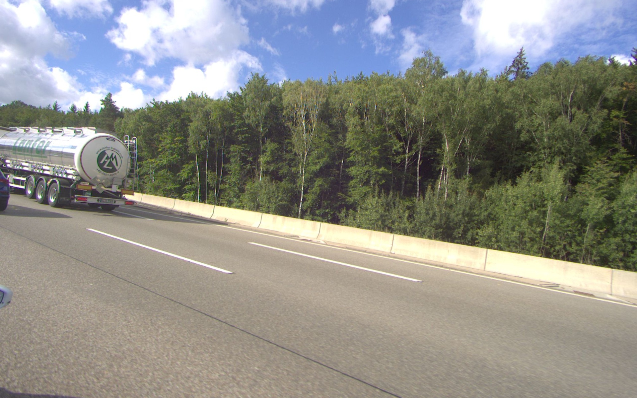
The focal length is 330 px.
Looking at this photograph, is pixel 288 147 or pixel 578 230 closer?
pixel 578 230

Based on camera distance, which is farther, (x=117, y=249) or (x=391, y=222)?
(x=391, y=222)

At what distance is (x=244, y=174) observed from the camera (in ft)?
153

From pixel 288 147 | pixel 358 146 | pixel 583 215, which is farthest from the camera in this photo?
pixel 288 147

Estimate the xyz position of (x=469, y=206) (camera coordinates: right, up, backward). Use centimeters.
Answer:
(1283, 13, -2799)

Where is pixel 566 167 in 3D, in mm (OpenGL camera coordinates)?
(21863, 3418, -29045)

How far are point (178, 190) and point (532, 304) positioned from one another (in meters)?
53.5

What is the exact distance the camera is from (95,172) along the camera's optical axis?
13.5 meters

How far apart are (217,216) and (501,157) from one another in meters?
38.5

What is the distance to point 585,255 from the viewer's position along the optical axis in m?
23.8

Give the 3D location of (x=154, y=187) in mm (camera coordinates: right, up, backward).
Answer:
(-27451, 3301, -54162)

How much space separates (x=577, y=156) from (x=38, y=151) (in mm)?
39460

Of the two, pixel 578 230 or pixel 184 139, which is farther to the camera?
pixel 184 139

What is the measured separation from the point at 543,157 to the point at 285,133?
103 feet

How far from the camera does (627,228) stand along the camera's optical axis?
73.8ft

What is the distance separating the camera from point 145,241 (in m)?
8.94

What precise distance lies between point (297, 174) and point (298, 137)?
666cm

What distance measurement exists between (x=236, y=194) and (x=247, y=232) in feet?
108

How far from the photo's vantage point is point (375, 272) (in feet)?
28.9

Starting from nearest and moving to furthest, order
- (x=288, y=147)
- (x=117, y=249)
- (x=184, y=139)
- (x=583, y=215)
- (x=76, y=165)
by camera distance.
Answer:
(x=117, y=249)
(x=76, y=165)
(x=583, y=215)
(x=288, y=147)
(x=184, y=139)

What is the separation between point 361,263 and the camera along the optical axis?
10.1m

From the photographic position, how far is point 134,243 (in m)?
8.45

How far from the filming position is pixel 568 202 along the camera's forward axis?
26547mm
